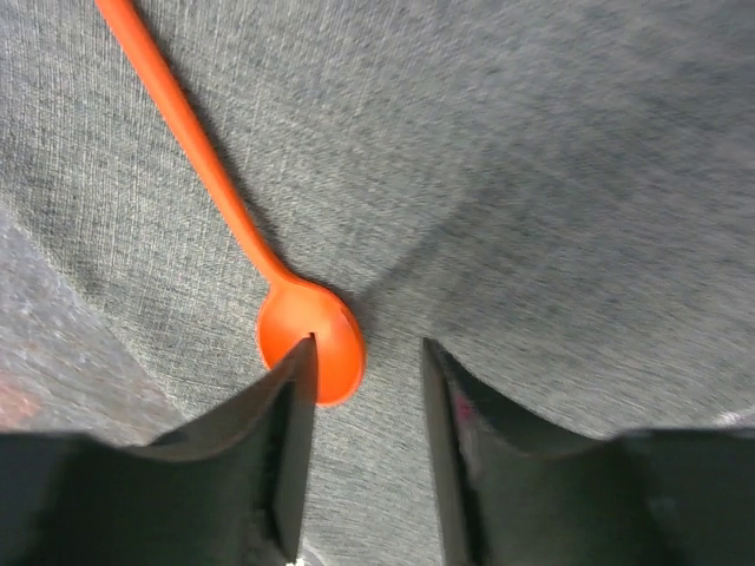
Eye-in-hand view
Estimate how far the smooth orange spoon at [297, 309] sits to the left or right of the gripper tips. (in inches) Roughly 1.0 inches left.
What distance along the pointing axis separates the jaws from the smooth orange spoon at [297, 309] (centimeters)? The smooth orange spoon at [297, 309] is 1.4 centimeters ahead.
